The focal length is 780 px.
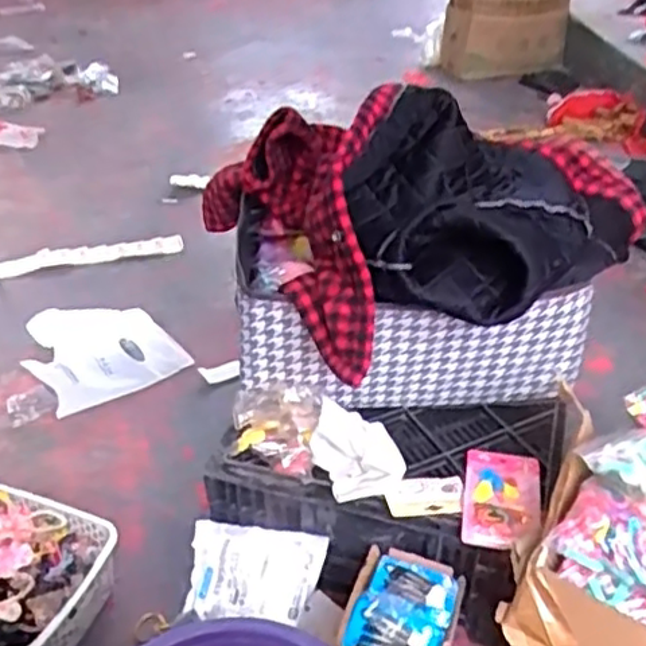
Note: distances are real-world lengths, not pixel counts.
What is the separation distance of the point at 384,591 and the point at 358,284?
12.77 inches

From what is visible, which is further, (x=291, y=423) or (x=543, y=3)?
(x=543, y=3)

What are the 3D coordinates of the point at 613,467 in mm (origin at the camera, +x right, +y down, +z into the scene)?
(263, 131, 706)

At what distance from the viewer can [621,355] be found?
132.5 cm

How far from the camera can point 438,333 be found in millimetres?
858

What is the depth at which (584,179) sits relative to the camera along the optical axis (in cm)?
94.9

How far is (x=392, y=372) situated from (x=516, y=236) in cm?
24.2

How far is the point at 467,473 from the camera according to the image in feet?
2.832

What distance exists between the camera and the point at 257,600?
2.884 ft

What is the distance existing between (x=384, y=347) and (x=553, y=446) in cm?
24.8

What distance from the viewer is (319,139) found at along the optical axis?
0.980 m

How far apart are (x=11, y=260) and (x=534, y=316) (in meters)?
1.282

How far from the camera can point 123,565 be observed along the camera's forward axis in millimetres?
1073

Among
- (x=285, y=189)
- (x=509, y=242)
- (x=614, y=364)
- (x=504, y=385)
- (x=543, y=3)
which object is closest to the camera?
(x=509, y=242)

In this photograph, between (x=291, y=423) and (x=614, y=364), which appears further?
(x=614, y=364)

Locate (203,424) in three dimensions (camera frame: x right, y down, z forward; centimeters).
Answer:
(-19.1, 16.3, 124.5)

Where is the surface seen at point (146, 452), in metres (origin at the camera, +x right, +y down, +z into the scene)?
(-0.277, 0.204, 1.216)

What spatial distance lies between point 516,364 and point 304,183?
0.363m

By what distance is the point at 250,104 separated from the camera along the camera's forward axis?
7.976 ft

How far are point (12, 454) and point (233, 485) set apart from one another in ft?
1.591

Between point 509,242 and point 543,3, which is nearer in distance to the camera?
point 509,242

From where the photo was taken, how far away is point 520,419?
0.973 metres

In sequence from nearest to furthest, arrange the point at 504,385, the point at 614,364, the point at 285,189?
the point at 504,385 → the point at 285,189 → the point at 614,364
